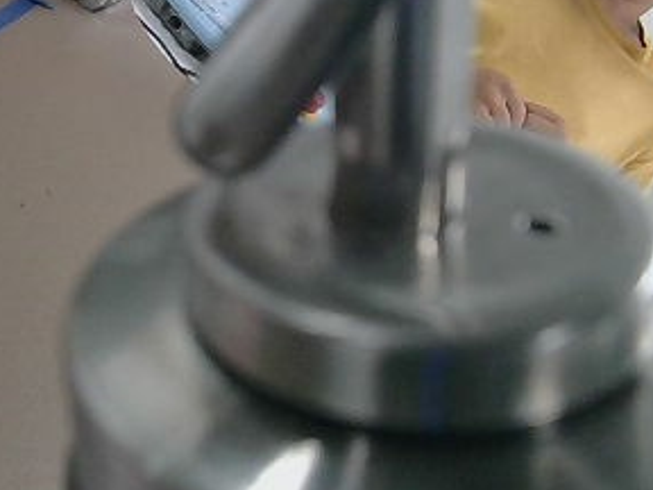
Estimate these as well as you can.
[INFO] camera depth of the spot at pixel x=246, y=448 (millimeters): 110
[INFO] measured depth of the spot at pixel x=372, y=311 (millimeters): 110
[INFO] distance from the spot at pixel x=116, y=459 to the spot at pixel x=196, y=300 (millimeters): 20
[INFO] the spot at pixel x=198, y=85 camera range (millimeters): 118
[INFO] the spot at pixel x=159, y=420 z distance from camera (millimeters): 114
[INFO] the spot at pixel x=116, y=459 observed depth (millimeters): 113
